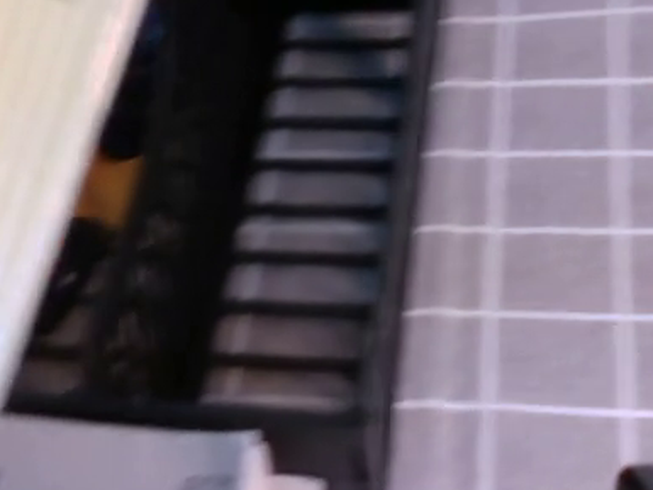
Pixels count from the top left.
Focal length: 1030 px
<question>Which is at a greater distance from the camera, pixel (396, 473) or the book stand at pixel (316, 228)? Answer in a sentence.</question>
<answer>Between pixel (396, 473) and the book stand at pixel (316, 228), the one lying at greater depth is the book stand at pixel (316, 228).</answer>
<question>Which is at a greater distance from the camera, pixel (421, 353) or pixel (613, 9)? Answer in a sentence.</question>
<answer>Between pixel (421, 353) and pixel (613, 9), the one lying at greater depth is pixel (613, 9).</answer>
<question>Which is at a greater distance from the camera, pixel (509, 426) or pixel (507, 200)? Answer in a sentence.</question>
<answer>Between pixel (509, 426) and pixel (507, 200), the one lying at greater depth is pixel (507, 200).</answer>
